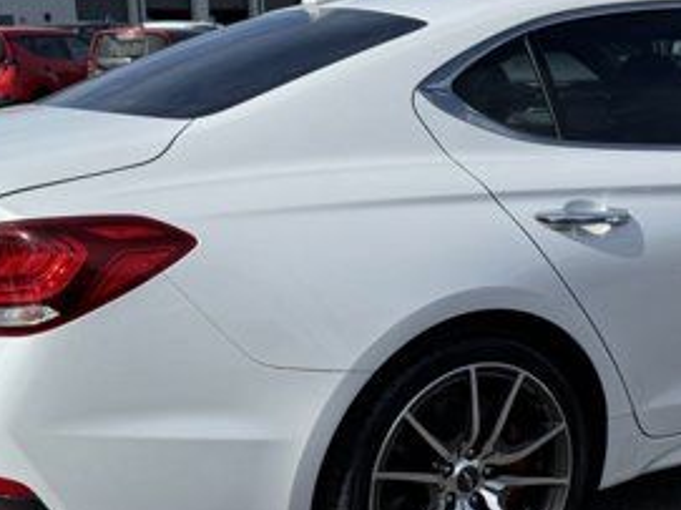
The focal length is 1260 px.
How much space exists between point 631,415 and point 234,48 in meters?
1.55

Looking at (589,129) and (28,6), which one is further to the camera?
(28,6)

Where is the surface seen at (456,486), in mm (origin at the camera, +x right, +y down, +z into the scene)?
(296, 594, 3210)

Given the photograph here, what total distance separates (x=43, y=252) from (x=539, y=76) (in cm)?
141

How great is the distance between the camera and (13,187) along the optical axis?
9.36 ft

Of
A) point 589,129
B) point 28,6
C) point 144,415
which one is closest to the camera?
point 144,415

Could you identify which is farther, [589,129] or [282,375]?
[589,129]

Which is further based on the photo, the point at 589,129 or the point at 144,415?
the point at 589,129

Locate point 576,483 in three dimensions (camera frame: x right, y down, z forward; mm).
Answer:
(643, 625, 3378)

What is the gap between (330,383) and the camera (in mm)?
2894

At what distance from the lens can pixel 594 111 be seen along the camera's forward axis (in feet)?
11.4

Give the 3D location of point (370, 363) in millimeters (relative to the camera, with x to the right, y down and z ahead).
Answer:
(71, 250, 2924)

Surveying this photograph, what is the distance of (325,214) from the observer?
294 centimetres

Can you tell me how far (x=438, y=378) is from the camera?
3.07 m

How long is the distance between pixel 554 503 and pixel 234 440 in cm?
100

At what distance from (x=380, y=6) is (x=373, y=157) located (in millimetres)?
832

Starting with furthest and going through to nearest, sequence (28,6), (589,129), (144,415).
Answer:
(28,6) > (589,129) > (144,415)

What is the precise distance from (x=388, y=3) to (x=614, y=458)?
1.49 m

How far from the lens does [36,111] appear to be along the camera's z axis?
12.2 feet

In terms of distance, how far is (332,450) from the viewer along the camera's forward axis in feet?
9.72

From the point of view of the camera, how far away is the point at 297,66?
10.9 feet

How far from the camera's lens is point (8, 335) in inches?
109

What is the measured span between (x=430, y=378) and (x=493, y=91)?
31.6 inches
